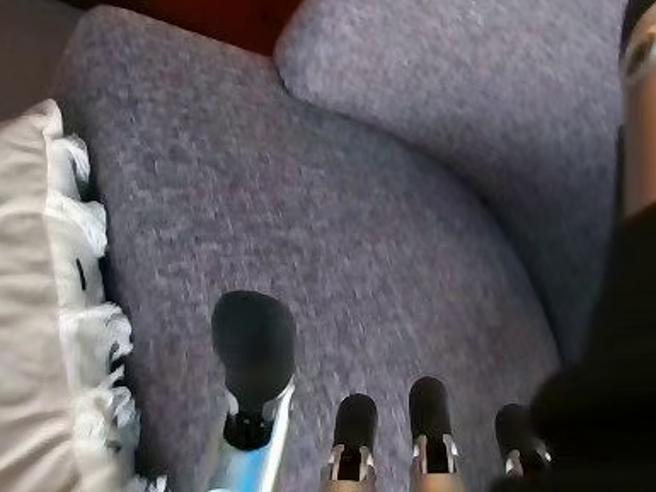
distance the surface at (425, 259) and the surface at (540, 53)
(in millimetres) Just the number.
310

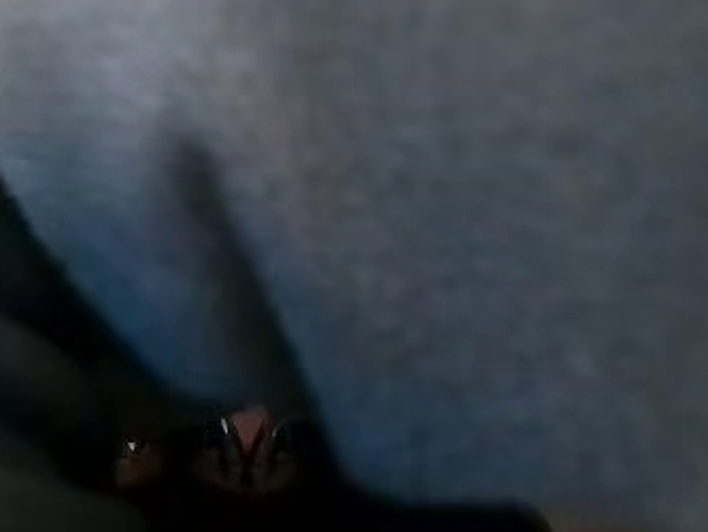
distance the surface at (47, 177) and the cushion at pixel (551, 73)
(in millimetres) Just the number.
44

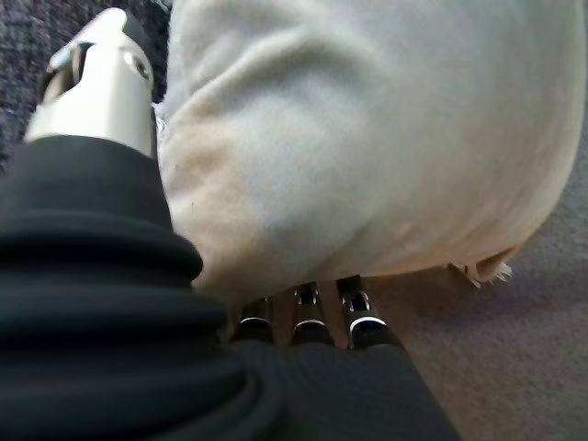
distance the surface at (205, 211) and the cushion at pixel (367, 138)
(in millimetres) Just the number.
61

